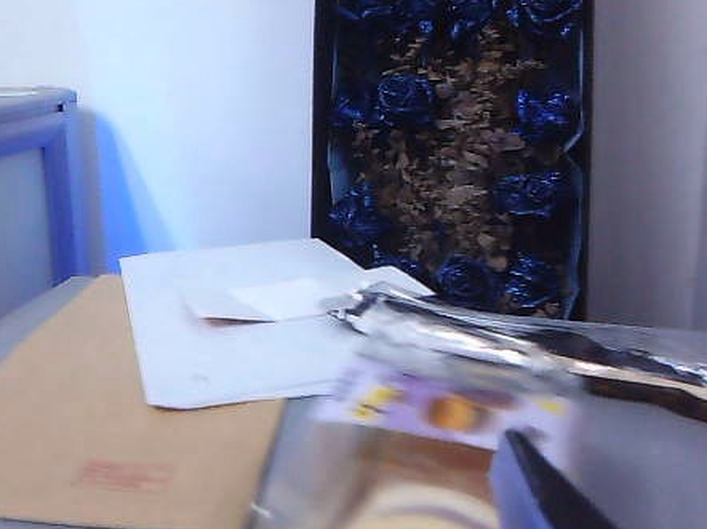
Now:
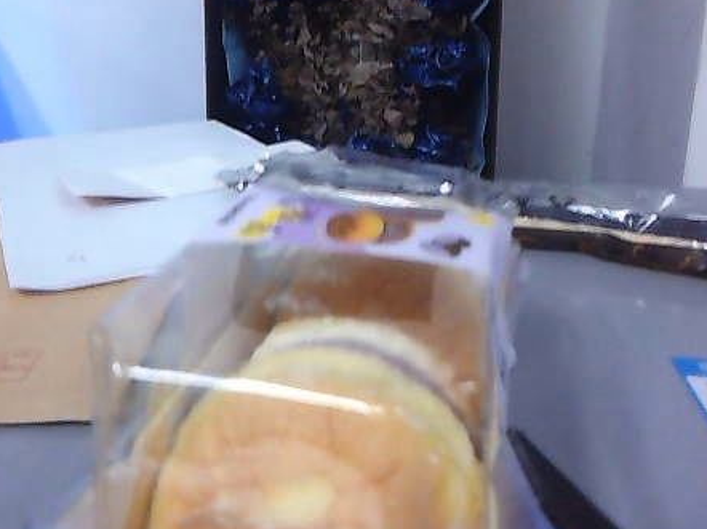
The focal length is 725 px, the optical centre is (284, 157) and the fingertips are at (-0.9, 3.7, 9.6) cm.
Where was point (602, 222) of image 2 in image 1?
[676, 376]
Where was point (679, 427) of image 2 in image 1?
out of view
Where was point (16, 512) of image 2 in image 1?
out of view
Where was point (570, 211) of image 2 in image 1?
[648, 361]
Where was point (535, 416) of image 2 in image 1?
out of view
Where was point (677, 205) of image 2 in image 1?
out of view
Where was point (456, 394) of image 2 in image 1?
out of view
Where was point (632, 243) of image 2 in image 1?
[704, 400]
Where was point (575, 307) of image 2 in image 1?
[644, 462]
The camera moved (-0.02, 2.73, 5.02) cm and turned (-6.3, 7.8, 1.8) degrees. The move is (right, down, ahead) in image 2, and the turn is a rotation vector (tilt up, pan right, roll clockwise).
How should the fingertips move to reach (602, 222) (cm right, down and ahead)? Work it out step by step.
Match in image 1: (676, 376)
Lens distortion: small
Corrected for the turn = (676, 376) rotated by (6.3, -7.8, -1.8) degrees = (554, 271)
Parallax in y = 271 - 222 = 49 px
Pixels from centre = 271 - 157 = 114 px
Depth = (focal length * move down - pixels from centre * move ahead) / parallax = (725 * 2.73 - 114 * 5.02) / 49 = (1979.25 - 572.28) / 49 = 1406.97 / 49 = 28.7 cm
Right of the camera = (x - centre x) * depth / focal length = (602 - 284) * 28.7 / 725 = 12.6 cm
Down from the camera = (y - centre y) * depth / focal length = (222 - 157) * 28.7 / 725 = 2.6 cm
From the fingertips = (right, down, depth) - fingertips = (12.6, 2.6, 28.7) - (-0.9, 3.7, 9.6) = (13.5, -1.1, 19.1) cm
Between the fingers? no
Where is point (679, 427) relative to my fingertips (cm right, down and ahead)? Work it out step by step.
Match in image 1: out of view, so can't triangulate
Depth by eye: about 18.9 cm
Right of the camera = (x - centre x) * depth / focal length = (679 - 284) * 18.9 / 725 = 10.3 cm
Down from the camera = (y - centre y) * depth / focal length = (427 - 157) * 18.9 / 725 = 7.0 cm
From the fingertips = (right, down, depth) - fingertips = (10.3, 7.0, 18.9) - (-0.9, 3.7, 9.6) = (11.2, 3.3, 9.3) cm
Between the fingers? no
